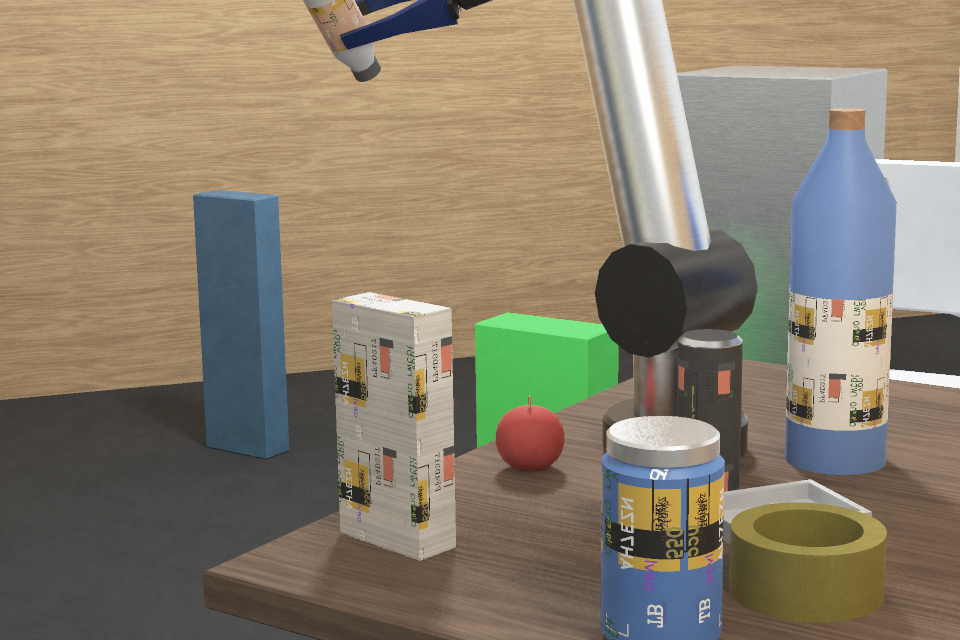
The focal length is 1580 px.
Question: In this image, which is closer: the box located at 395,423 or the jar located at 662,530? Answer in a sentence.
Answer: Between the box located at 395,423 and the jar located at 662,530, the one closer to the camera is the jar.

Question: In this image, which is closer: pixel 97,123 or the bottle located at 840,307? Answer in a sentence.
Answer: Between pixel 97,123 and the bottle located at 840,307, the one closer to the camera is the bottle located at 840,307.

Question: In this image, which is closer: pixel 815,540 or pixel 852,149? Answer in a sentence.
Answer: Between pixel 815,540 and pixel 852,149, the one closer to the camera is pixel 815,540.

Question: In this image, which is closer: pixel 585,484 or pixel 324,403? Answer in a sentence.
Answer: Between pixel 585,484 and pixel 324,403, the one closer to the camera is pixel 585,484.

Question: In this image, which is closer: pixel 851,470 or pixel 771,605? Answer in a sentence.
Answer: Between pixel 851,470 and pixel 771,605, the one closer to the camera is pixel 771,605.

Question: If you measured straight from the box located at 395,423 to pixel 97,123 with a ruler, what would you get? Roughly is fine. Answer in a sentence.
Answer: Taking depth into account, the box located at 395,423 and pixel 97,123 are 354 cm apart.

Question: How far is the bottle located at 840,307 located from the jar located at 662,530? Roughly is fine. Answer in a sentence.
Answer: From the bottle located at 840,307 to the jar located at 662,530 it is 42 cm.

